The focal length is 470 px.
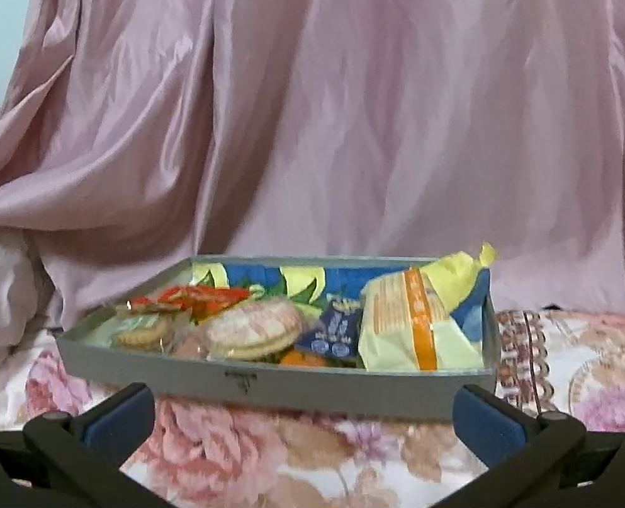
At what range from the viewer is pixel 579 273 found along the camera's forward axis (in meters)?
0.584

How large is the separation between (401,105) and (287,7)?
0.678 ft

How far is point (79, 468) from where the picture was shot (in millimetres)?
64

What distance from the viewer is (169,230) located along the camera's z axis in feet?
1.915

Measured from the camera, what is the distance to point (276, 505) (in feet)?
0.969

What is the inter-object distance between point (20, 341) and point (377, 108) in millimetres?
544

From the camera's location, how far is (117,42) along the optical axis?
56.8cm

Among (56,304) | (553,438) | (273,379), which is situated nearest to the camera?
(553,438)

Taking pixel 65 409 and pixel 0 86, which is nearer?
pixel 65 409

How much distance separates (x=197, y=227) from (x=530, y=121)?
0.448 meters

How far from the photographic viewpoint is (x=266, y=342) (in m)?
0.330

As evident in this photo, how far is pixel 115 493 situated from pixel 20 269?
520mm

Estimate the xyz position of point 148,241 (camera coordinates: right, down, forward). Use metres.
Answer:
(-0.212, -0.017, 0.576)

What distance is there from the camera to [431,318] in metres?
0.301

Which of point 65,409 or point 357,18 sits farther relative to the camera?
point 357,18

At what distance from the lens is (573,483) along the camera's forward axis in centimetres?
7.3

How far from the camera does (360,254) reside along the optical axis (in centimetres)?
62.1

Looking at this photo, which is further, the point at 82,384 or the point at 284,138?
the point at 284,138

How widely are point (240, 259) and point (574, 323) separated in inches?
15.06

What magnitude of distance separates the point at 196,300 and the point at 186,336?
0.212 ft

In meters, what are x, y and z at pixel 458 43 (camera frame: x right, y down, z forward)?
(0.175, -0.253, 0.500)

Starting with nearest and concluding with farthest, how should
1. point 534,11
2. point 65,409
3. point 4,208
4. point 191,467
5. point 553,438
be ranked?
point 553,438 < point 191,467 < point 65,409 < point 4,208 < point 534,11

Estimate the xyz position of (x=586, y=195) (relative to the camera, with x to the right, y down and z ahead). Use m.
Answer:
(0.377, -0.084, 0.559)
